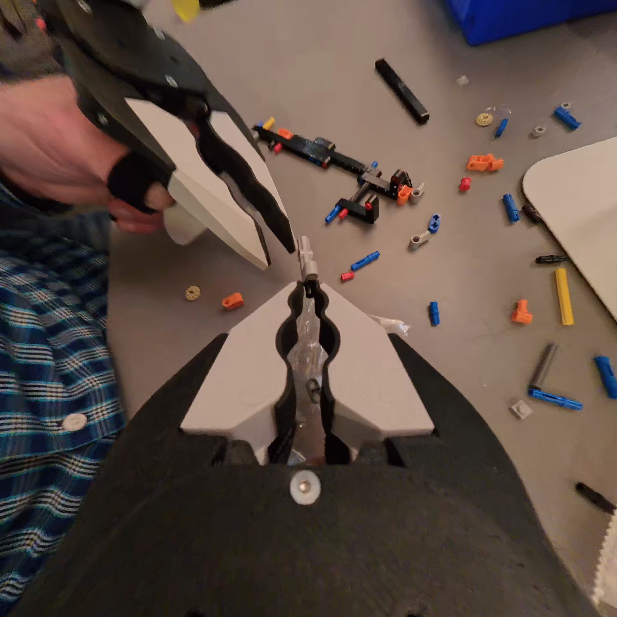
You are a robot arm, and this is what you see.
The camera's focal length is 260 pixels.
Between the grey connector at 307,258 and the grey table at 334,67, the one more in the foreground is the grey connector.
Looking through the camera, the spot at pixel 317,245 is about twenty-two centimetres away.
Of the spot at pixel 348,86 and the spot at pixel 185,323, the lower depth value goes to the spot at pixel 185,323.
